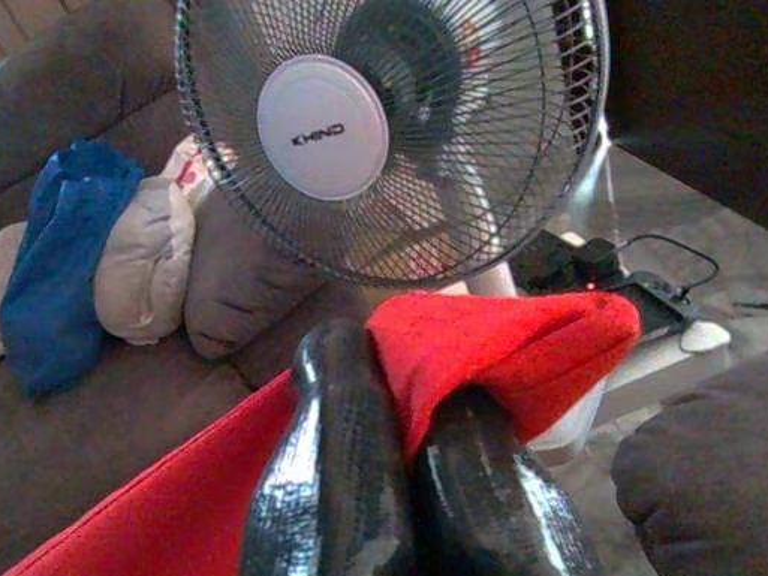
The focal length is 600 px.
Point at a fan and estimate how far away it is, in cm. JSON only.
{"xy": [330, 135], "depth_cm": 42.9}
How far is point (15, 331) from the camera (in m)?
0.933
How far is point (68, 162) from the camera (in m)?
0.958
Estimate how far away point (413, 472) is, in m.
0.063
